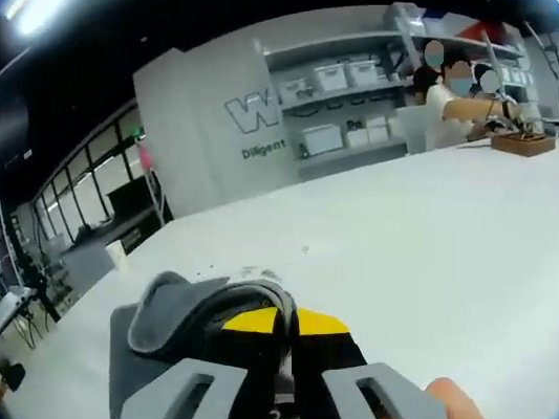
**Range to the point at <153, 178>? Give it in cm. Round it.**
238 centimetres

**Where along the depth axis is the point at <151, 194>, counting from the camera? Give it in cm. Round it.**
243 centimetres

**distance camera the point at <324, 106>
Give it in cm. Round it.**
236 centimetres

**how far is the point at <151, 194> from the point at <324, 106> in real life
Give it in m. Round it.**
2.35 metres

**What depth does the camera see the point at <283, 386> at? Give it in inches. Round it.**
6 inches

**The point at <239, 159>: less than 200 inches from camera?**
Yes

